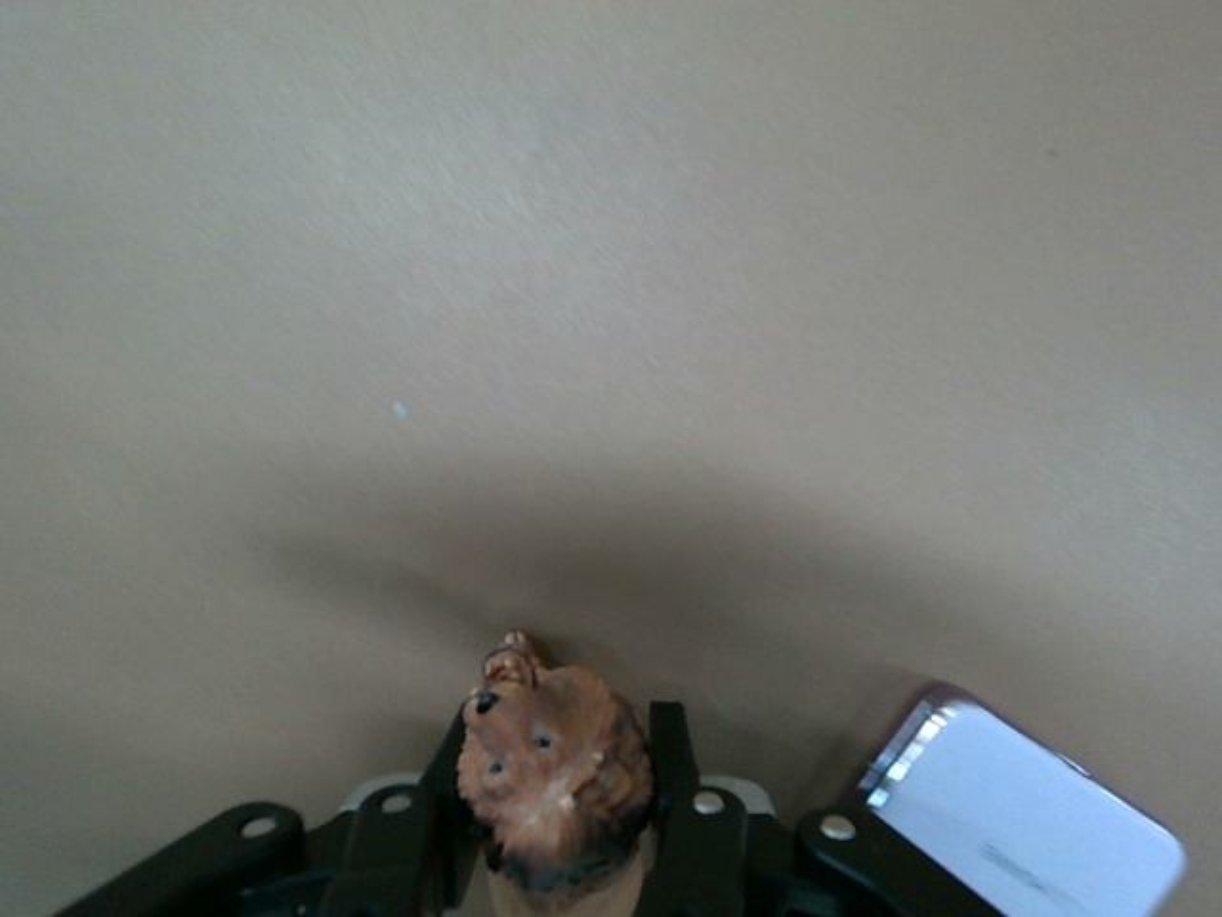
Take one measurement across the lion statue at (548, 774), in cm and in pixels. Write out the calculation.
Actual size ≈ 3.3 cm
Opposite edges: (457, 774), (652, 774)
Apparent size = 652 − 457 = 195 px
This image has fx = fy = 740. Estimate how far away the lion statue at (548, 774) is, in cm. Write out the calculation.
Distance from the camera = focal length × actual size ÷ apparent size = 740 × 3.3 ÷ 195 = 12.5 cm
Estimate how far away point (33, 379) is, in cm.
16.6
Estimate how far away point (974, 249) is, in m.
0.175
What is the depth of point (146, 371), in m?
0.168
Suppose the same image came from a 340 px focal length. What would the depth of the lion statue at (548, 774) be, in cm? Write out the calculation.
Distance from the camera = focal length × actual size ÷ apparent size = 340 × 3.3 ÷ 195 = 5.8 cm
